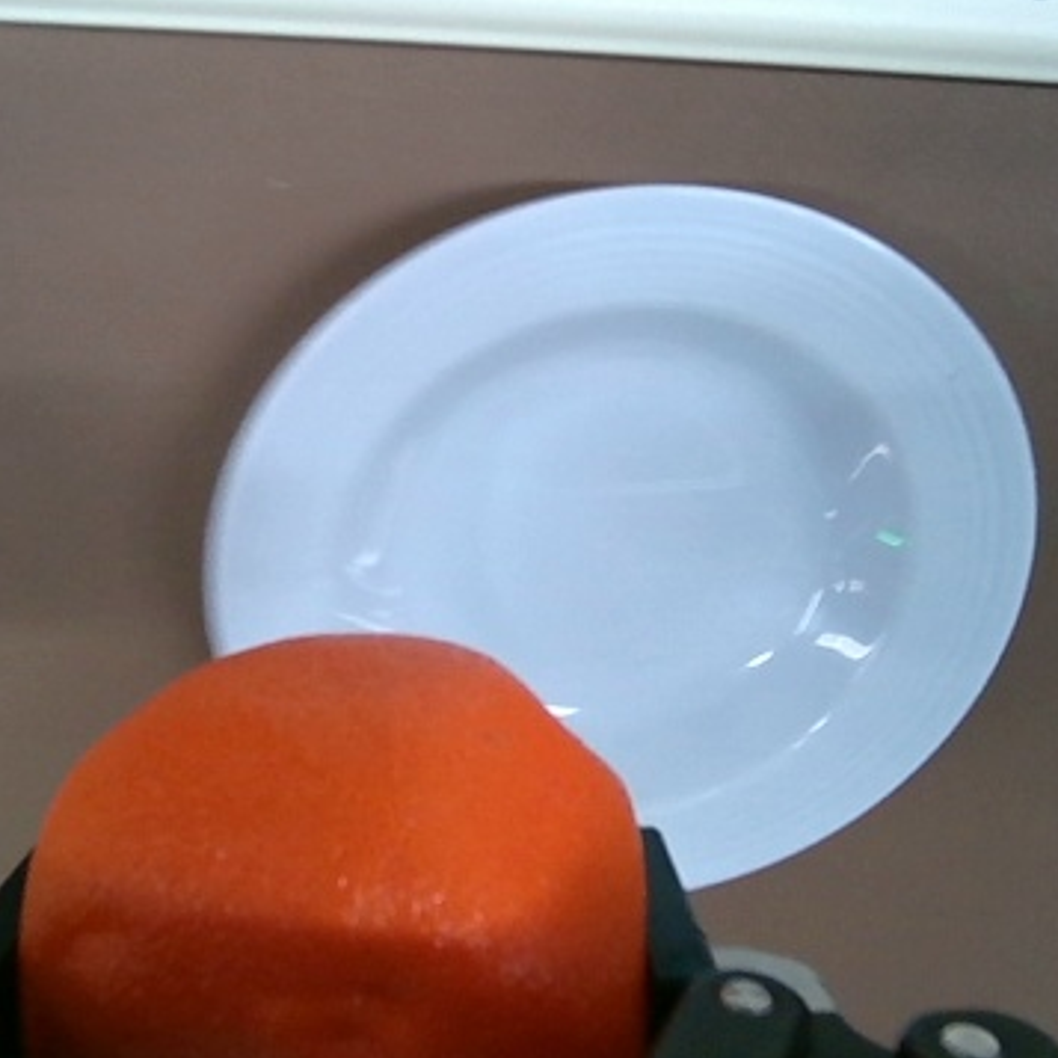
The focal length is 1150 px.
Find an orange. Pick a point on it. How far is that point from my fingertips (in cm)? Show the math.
Where the fingertips would meet: at (355, 912), depth ≈ 16.4 cm
Orange: at (336, 902), depth ≈ 10.5 cm
Ahead = object depth - fingertip depth = 10.5 - 16.4 = -5.9 cm
Right of the fingertips ≈ 0.2 cm
Down from the fingertips ≈ -2.3 cm
Straight-line distance = √(ahead² + right² + down²) = √((-5.9)² + 0.2² + (-2.3)²) = 6.3 cm
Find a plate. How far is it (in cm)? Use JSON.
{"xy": [665, 448], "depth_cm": 31.5}
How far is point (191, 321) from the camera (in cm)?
30.5
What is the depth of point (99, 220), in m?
0.292
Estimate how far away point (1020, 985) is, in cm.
42.2
